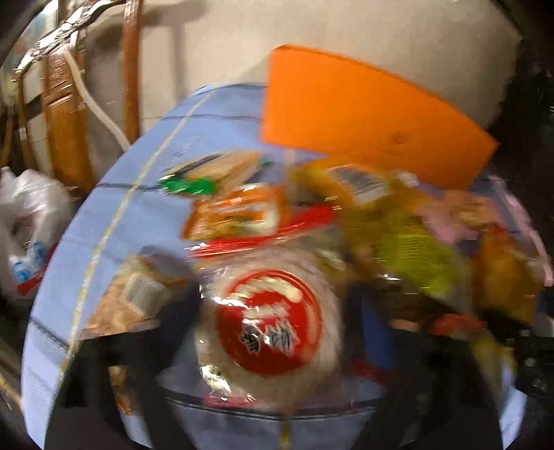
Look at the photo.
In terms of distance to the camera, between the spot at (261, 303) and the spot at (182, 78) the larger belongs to the spot at (182, 78).
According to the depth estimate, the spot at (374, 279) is 11.5 centimetres from the camera.
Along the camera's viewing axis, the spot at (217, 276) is 9.4 centimetres out.
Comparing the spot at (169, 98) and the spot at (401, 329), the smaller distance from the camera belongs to the spot at (401, 329).
